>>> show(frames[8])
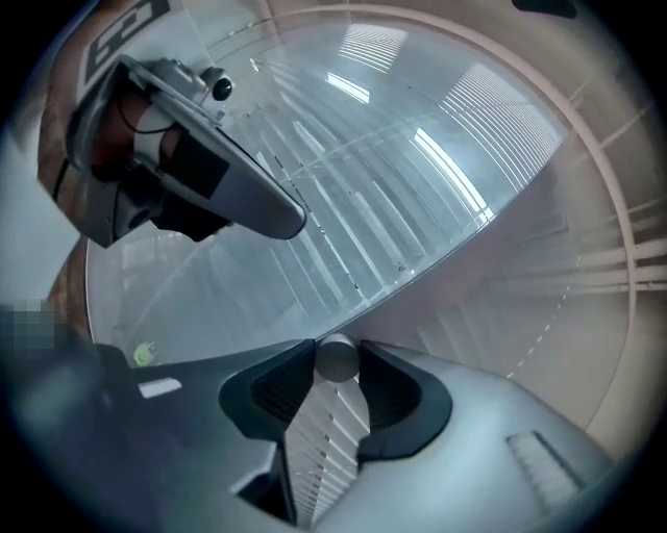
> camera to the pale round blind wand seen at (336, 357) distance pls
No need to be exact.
98 millimetres or so.
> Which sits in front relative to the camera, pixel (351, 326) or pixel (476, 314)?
Pretty sure it's pixel (351, 326).
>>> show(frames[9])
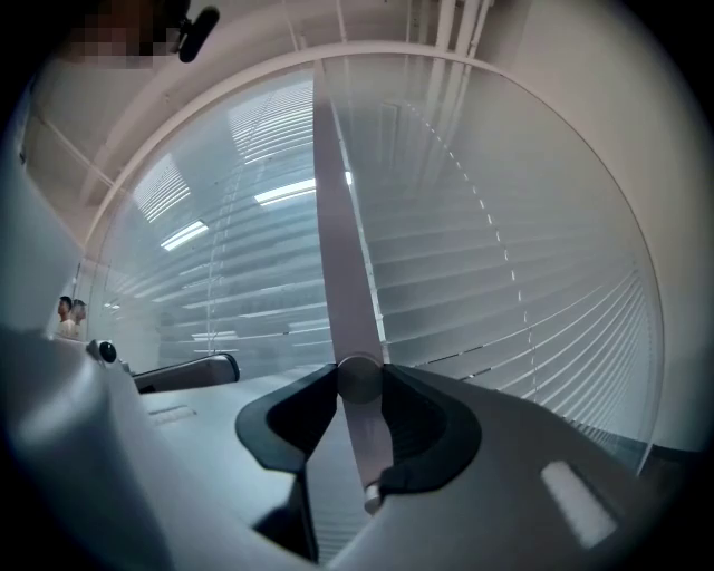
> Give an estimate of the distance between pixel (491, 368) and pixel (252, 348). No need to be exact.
About 263 millimetres apart.
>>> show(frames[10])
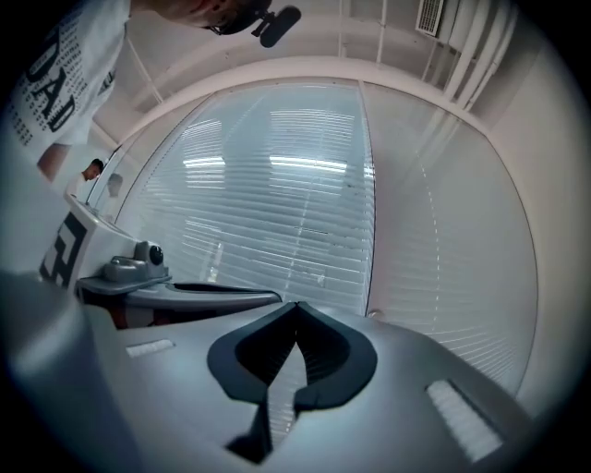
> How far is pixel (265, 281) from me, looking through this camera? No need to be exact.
About 275 millimetres.
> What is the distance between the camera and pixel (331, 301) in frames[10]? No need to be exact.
247 millimetres or so.
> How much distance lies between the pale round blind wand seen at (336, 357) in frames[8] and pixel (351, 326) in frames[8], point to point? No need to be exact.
It comes to 25 millimetres.
